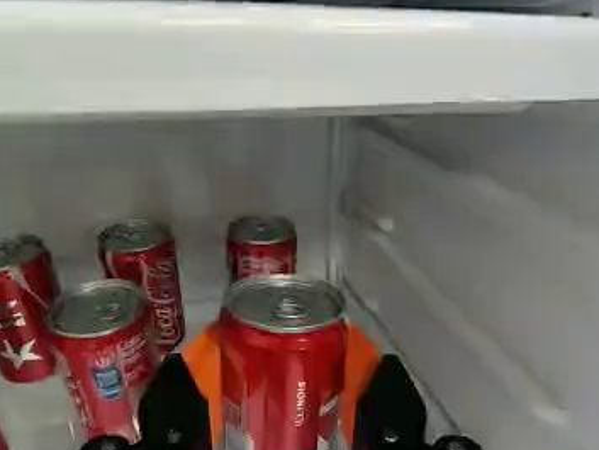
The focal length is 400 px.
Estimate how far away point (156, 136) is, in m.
0.353
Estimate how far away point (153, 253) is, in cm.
29.9
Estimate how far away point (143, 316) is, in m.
0.230
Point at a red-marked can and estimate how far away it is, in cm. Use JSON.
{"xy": [260, 240], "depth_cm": 31.0}
